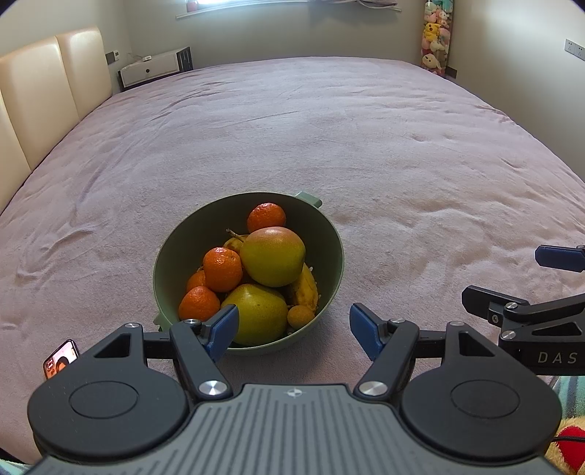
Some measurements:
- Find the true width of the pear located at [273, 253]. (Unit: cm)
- It's about 6.4 centimetres across.
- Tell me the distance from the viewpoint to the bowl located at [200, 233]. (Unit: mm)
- The depth is 318 millimetres.
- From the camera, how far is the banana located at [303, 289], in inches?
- It's about 11.2 inches away.
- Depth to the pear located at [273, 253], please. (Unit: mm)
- It's 264 millimetres away.
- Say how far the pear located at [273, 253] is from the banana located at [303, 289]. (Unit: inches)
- The distance is about 2.1 inches.
